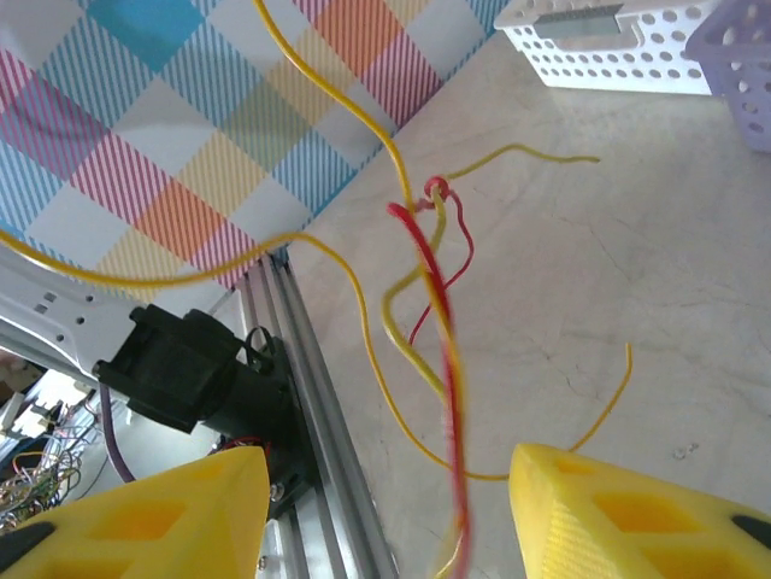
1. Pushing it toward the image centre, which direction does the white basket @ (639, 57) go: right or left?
Left
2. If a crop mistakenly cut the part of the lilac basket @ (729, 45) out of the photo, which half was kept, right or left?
Left
